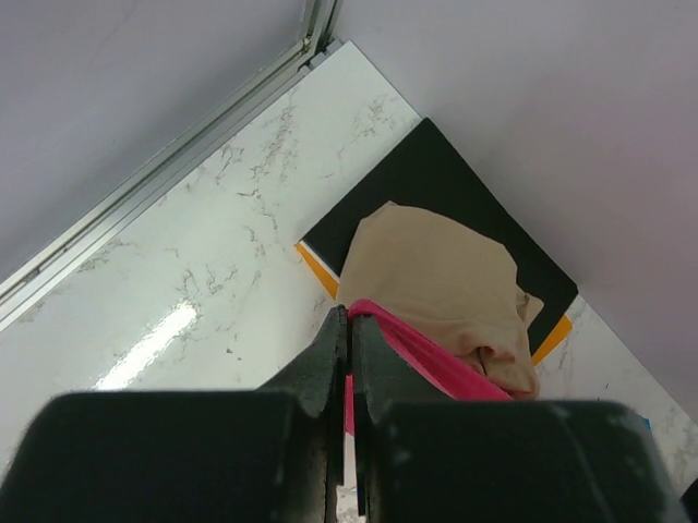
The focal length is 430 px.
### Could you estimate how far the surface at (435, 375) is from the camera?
Around 14.6 cm.

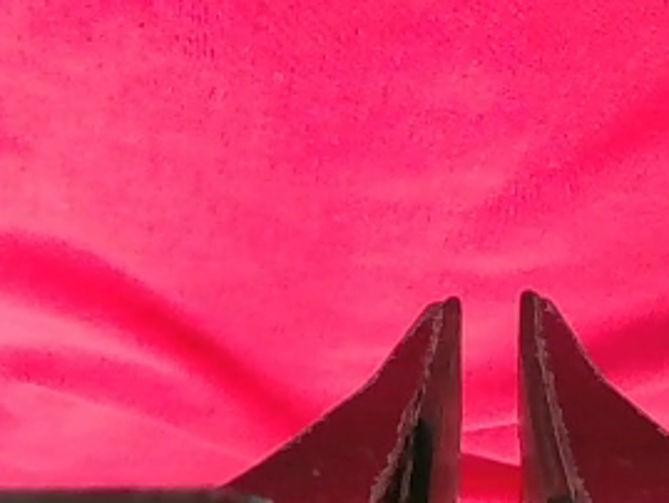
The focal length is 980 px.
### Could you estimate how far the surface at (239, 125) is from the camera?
Around 20.3 cm.

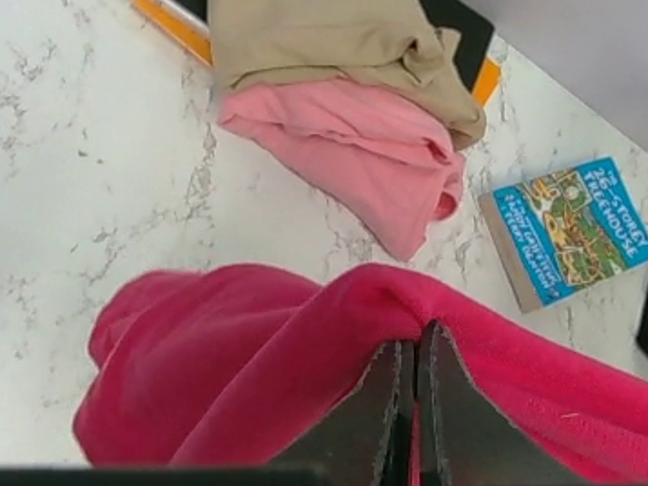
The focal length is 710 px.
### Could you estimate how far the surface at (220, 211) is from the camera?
Around 61.4 cm.

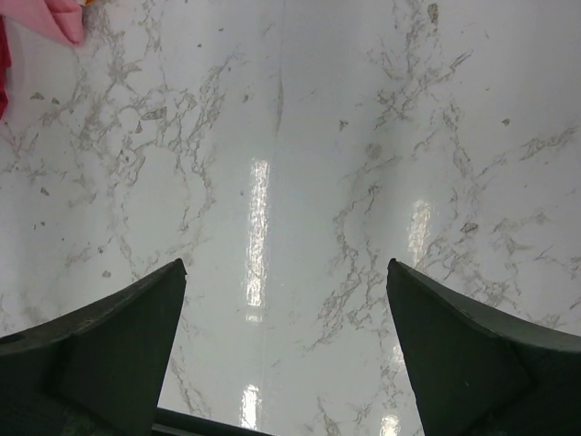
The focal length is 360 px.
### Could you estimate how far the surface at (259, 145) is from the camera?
Around 30.5 cm.

